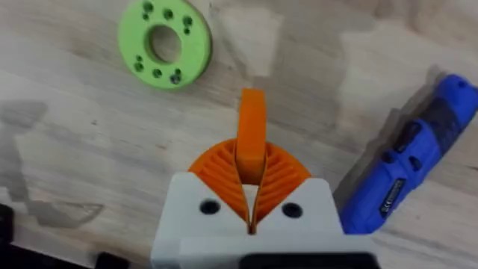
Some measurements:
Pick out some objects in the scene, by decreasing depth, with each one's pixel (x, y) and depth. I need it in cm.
blue electric screwdriver: [423, 141]; 28.0 cm
green plastic ring: [139, 19]; 25.9 cm

